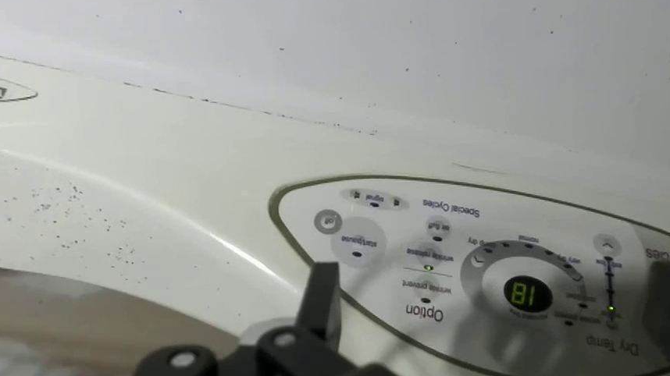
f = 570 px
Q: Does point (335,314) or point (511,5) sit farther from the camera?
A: point (511,5)
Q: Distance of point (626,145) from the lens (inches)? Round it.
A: 16 in
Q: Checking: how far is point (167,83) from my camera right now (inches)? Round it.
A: 17 in
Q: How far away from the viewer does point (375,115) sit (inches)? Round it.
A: 17 in
